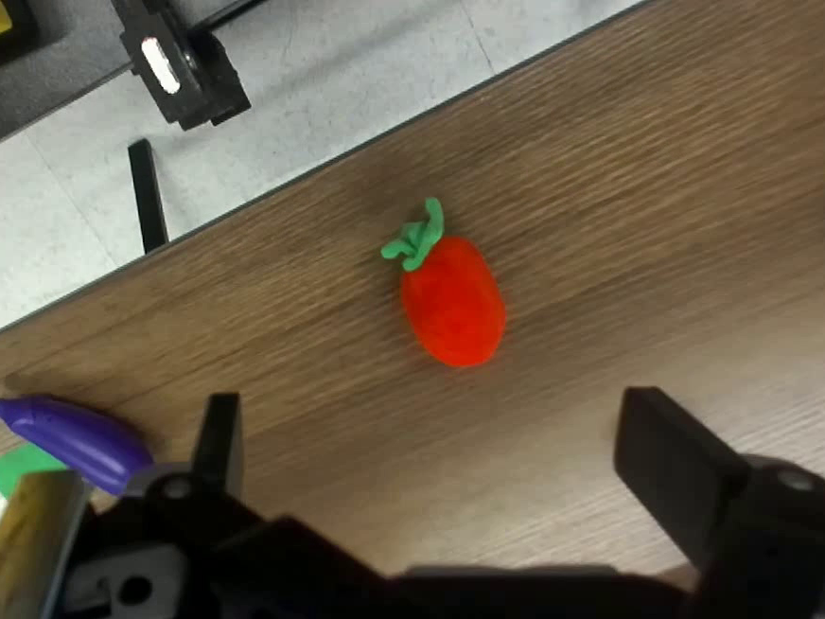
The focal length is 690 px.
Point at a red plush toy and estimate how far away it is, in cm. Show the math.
Position in the image: (456, 303)
Endpoints: (418, 221), (477, 363)
Size in the image = √((477 - 418)² + (363 - 221)²) = 154 px
True size ≈ 6.7 cm
Distance = focal length × true size / size in the image = 690 × 6.7 / 154 = 30.0 cm
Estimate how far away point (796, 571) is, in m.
0.088
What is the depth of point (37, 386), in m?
0.362
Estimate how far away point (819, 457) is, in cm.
38.0
